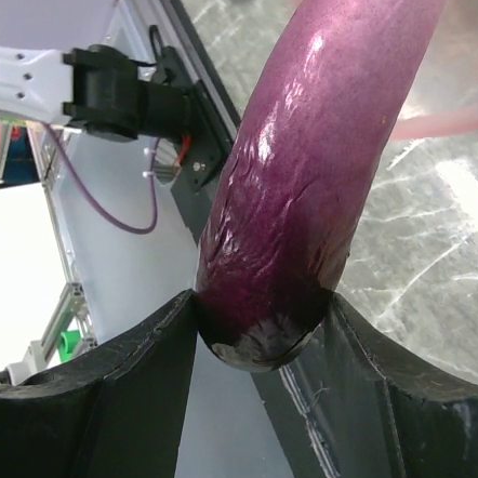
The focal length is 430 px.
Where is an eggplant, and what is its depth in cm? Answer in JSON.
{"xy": [343, 65], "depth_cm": 10.8}
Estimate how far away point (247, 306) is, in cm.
12.4
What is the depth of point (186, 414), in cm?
55.6
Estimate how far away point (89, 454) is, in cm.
6.2
